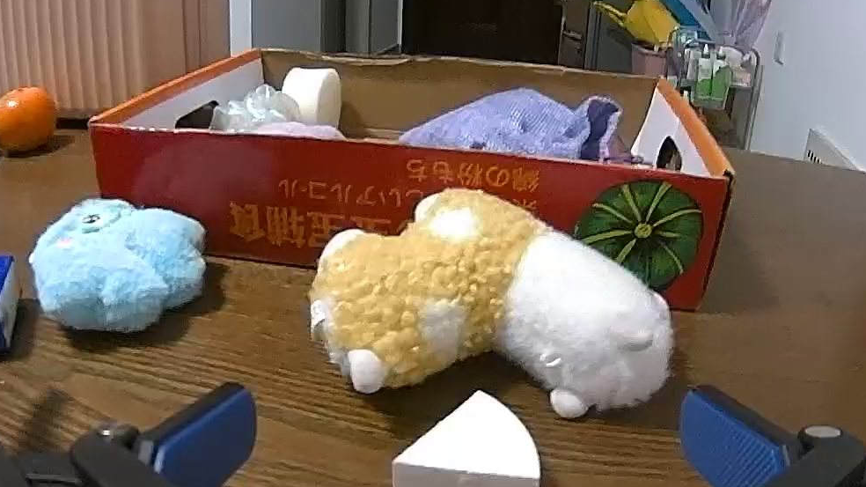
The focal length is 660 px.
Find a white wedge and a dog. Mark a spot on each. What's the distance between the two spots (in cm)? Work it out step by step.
White wedge: at (470, 460), depth ≈ 19.0 cm
Dog: at (488, 306), depth ≈ 24.3 cm
Offset in the image plane ≈ 4.2 cm
Depth offset = 24.3 - 19.0 = 5.3 cm
Straight-line distance = √(offset in the image plane² + depth offset²) = √(4.2² + 5.3²) = 6.8 cm
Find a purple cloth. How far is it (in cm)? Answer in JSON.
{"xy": [514, 125], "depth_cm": 34.1}
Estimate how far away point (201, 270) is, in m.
0.286
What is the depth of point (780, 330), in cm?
30.0
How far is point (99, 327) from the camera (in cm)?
25.2
